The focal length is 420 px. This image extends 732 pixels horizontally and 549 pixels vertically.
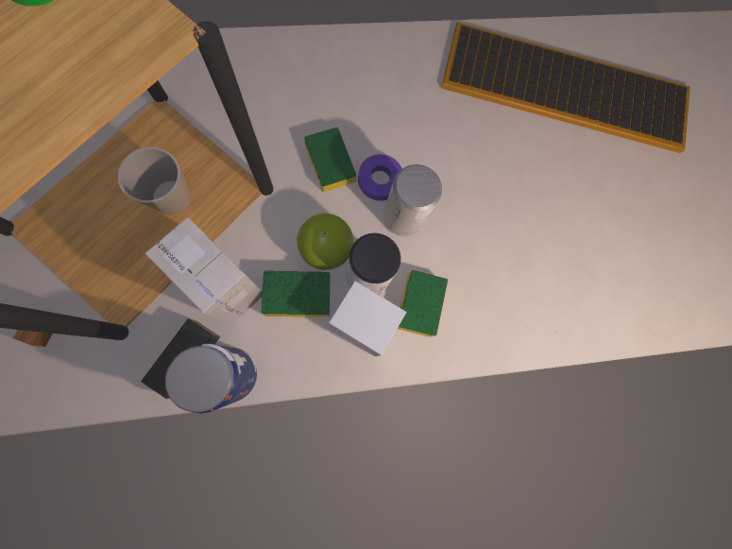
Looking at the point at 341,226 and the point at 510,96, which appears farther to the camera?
the point at 510,96

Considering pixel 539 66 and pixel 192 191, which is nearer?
pixel 192 191

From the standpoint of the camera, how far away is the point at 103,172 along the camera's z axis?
0.64 m

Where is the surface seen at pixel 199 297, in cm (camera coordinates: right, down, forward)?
(-18.9, 2.6, 48.0)

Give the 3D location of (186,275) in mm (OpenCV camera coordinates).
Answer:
(-206, 1, 484)

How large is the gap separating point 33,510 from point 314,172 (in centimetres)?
119.2

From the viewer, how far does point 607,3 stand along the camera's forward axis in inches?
62.68

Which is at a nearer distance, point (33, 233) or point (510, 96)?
point (33, 233)

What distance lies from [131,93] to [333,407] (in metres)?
1.03

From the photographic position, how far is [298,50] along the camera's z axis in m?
0.72

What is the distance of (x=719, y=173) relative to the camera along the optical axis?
28.87 inches

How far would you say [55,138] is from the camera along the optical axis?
0.32 metres

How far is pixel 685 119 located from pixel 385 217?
56.7 centimetres

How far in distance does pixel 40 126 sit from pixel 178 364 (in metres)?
0.26

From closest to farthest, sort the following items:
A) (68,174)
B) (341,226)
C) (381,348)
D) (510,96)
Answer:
(381,348) < (341,226) < (68,174) < (510,96)

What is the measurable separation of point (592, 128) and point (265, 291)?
61.4 centimetres

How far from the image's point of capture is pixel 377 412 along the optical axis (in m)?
1.22

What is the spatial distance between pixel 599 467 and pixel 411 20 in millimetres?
1593

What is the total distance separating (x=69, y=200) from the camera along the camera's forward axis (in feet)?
2.07

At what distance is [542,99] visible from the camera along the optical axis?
717 millimetres

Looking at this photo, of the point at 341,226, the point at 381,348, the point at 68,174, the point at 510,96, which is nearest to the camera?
the point at 381,348

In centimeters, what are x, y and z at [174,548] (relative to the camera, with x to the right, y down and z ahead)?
(-50.7, 72.4, 111.4)

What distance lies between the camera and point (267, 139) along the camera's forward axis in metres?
0.68
